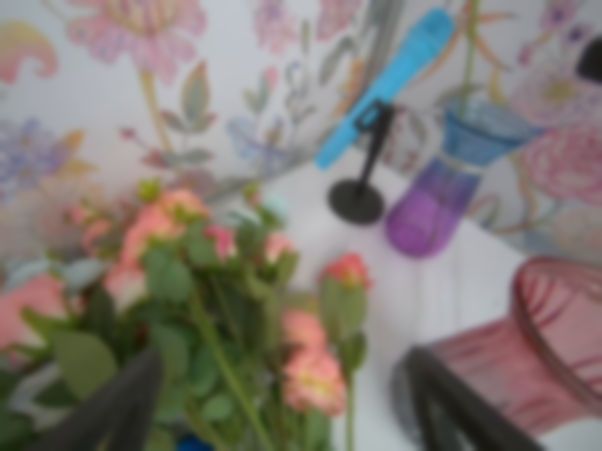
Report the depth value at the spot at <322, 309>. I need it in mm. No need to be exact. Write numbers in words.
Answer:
three hundred forty millimetres
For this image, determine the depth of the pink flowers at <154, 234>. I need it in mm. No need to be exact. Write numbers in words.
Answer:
two hundred sixty-eight millimetres
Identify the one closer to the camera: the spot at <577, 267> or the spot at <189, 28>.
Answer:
the spot at <577, 267>
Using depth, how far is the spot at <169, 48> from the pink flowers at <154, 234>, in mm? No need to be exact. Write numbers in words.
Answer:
two hundred eighteen millimetres
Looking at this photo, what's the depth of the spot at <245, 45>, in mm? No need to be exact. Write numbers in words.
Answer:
three hundred sixty-five millimetres
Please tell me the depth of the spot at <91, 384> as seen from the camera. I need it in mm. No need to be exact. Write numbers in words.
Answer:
one hundred ninety-one millimetres
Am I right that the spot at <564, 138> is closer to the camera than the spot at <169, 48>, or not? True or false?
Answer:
false
